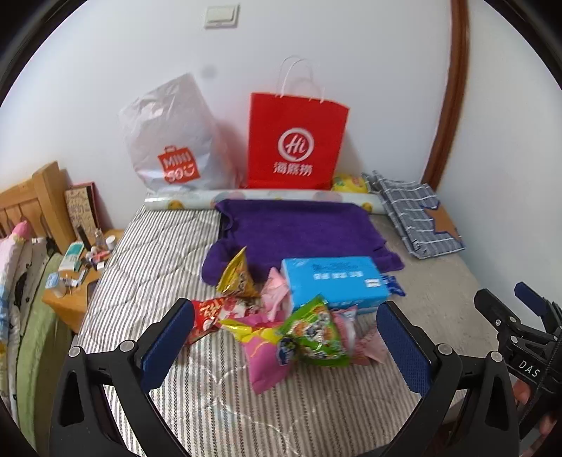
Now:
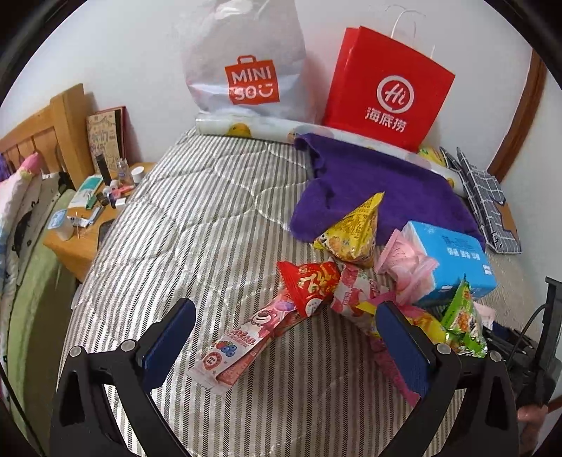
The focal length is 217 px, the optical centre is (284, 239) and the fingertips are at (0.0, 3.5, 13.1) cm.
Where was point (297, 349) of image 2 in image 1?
[203, 352]
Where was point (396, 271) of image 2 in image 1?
[264, 298]
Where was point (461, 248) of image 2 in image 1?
[334, 271]
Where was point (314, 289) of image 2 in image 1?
[207, 314]
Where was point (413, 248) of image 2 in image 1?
[282, 279]
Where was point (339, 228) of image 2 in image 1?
[228, 274]
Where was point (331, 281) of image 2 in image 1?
[219, 309]
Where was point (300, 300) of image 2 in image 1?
[200, 322]
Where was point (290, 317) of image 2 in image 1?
[195, 333]
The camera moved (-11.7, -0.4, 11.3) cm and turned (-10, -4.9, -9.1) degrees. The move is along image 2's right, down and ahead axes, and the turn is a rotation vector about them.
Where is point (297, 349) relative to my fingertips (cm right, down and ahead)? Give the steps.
Same point in image 1: (203, 352)
Lens distortion: too large to triangulate
Estimated depth ≈ 16.5 cm
Right of the camera ≈ 1.1 cm
Down from the camera ≈ 9.2 cm
From the fingertips = (right, down, depth) - fingertips = (1.1, 9.2, 16.5) - (0.0, 3.5, 13.1) = (1.1, 5.7, 3.4) cm
If I closed now, would that point be between the fingertips? no
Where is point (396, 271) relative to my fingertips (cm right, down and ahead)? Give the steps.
Same point in image 1: (264, 298)
Lens distortion: too large to triangulate
Estimated depth ≈ 18.2 cm
Right of the camera ≈ 10.5 cm
Down from the camera ≈ 3.0 cm
From the fingertips = (right, down, depth) - fingertips = (10.5, 3.0, 18.2) - (0.0, 3.5, 13.1) = (10.5, -0.5, 5.1) cm
If I closed now, would that point be between the fingertips? no
